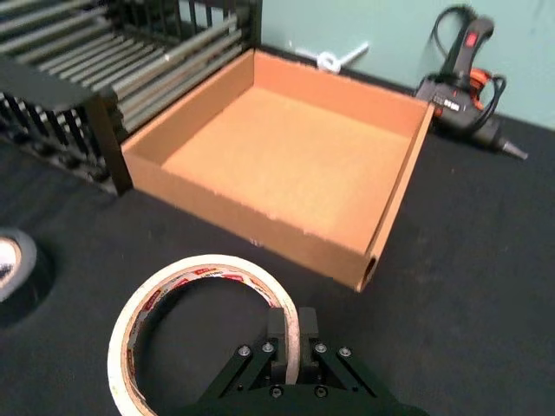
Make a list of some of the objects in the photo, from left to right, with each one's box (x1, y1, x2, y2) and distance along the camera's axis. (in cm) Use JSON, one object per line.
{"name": "black metal rack", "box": [0, 0, 261, 193], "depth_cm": 36.6}
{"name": "black tape roll", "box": [0, 228, 53, 327], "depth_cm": 19.6}
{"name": "brown cardboard box", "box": [123, 50, 433, 290], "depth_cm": 30.9}
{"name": "white plastic object", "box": [295, 42, 369, 74], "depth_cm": 43.2}

